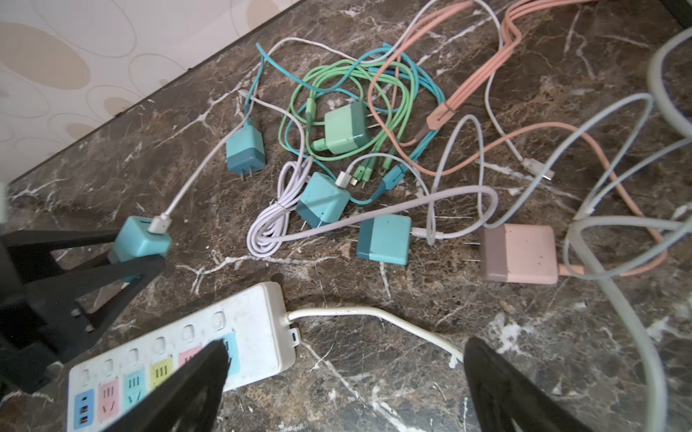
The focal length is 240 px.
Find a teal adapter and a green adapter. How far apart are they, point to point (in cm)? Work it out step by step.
Teal adapter: at (385, 231), depth: about 21.5 cm
Green adapter: at (347, 135), depth: about 24.8 cm
Difference in the image plane: about 9.6 cm
Depth difference = 24.8 - 21.5 = 3.3 cm
Distance = sqrt(difference in the image plane^2 + depth difference^2) = sqrt(9.6^2 + 3.3^2) = 10.2 cm
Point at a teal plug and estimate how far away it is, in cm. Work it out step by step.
Pixel: (246, 159)
Opposite edges: (226, 150), (263, 144)
Size in the image = sqrt((263 - 226)^2 + (150 - 144)^2) = 37 px
Actual size: about 4.7 cm
Depth = focal length * actual size / size in the image = 240 * 4.7 / 37 = 30.5 cm
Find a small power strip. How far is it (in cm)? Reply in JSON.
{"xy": [111, 381], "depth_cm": 27.6}
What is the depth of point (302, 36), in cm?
33.7
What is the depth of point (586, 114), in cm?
20.6
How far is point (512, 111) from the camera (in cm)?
22.6
